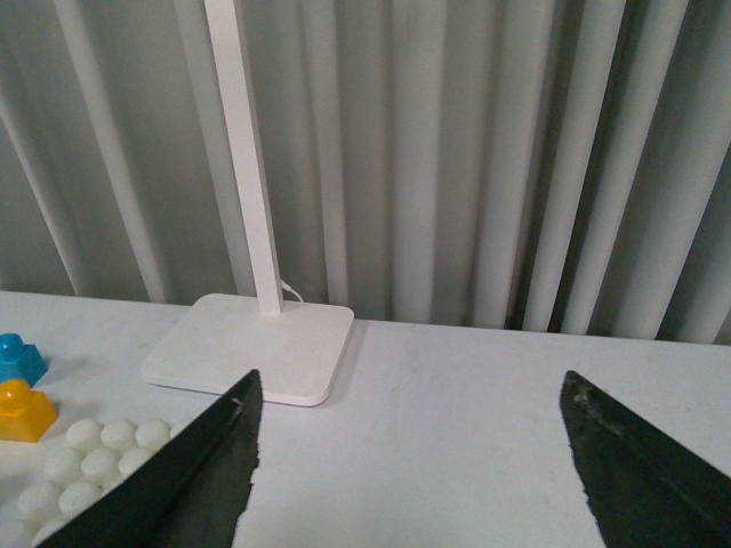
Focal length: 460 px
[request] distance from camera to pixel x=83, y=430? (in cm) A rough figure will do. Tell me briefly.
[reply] About 41 cm from the camera.
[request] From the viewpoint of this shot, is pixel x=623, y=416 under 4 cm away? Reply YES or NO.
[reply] NO
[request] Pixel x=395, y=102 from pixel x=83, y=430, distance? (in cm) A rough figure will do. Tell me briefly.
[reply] approx 45 cm
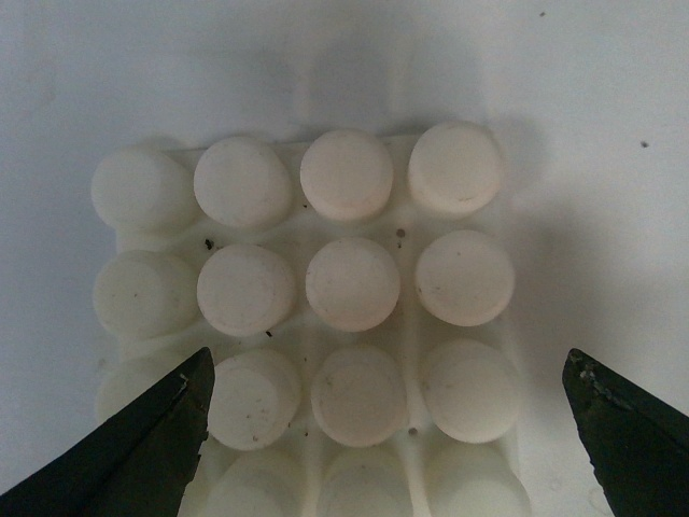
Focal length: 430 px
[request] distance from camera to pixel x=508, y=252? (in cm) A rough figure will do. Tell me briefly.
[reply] About 14 cm from the camera.
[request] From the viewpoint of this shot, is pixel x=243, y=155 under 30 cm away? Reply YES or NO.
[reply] YES
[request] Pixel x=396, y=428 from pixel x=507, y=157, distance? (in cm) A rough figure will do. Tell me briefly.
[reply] approx 9 cm
